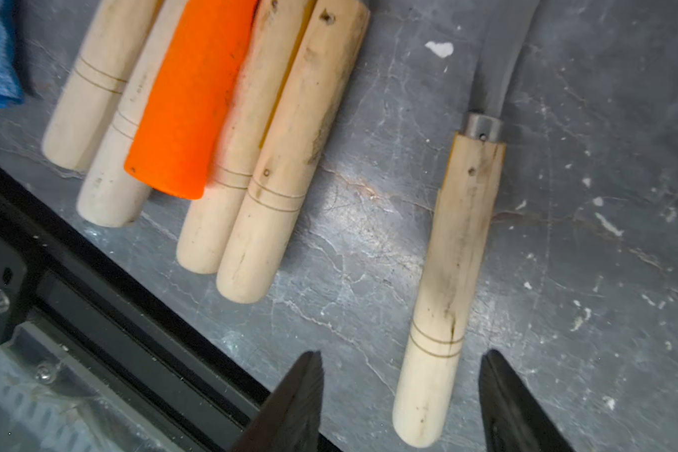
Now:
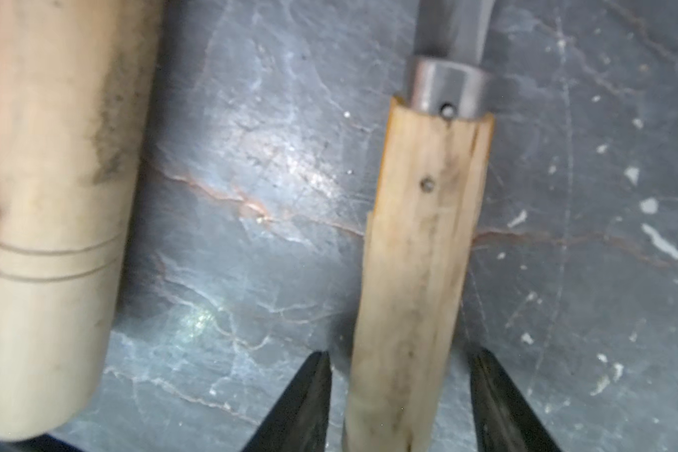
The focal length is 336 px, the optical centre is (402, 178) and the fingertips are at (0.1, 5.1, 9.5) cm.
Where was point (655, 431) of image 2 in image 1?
[617, 364]
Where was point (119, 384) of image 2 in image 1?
[264, 304]
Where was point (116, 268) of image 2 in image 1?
[297, 215]
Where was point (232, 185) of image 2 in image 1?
[359, 176]
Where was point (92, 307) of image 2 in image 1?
[287, 232]
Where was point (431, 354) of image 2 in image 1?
[469, 268]
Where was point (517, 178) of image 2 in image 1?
[520, 180]
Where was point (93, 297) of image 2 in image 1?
[289, 226]
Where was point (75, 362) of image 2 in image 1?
[274, 262]
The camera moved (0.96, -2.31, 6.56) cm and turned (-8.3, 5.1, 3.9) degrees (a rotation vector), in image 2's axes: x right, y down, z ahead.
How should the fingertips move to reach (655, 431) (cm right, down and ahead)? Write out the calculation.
In image 1: (617, 364)
Lens distortion: small
Without the rotation = (617, 364) rotated by (8.3, -5.1, -3.9) degrees = (575, 285)
Shift in y = 285 - 431 = -146 px
Pixels from centre = 285 - 178 = 107 px
Depth = (focal length · move down - pixels from centre · move ahead) / shift = (336 · (-2.31) - 107 · 6.56) / (-146) = (-776.16 - 701.92) / (-146) = -1478.08 / (-146) = 10.1 cm
Right of the camera ≈ 7.7 cm
Down from the camera ≈ 7.1 cm
Offset = (right, down, depth) - fingertips = (7.7, 7.1, 10.1) - (0.1, 5.1, 9.5) = (7.6, 2.0, 0.6) cm
Between the fingers? no
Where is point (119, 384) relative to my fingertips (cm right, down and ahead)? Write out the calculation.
In image 1: (264, 304)
Lens distortion: small
Without the rotation = (264, 304) rotated by (8.3, -5.1, -3.9) degrees = (242, 265)
Shift in x = 242 - 119 = 123 px
Pixels from centre = 242 - 402 = -160 px
Depth = (focal length · move right - pixels from centre · move ahead) / shift = (336 · 0.96 - (-160) · 6.56) / 123 = (322.56 - (-1049.6)) / 123 = 1372.16 / 123 = 11.2 cm
Right of the camera ≈ -9.5 cm
Down from the camera ≈ 6.5 cm
Offset = (right, down, depth) - fingertips = (-9.5, 6.5, 11.2) - (0.1, 5.1, 9.5) = (-9.6, 1.4, 1.7) cm
Between the fingers? no
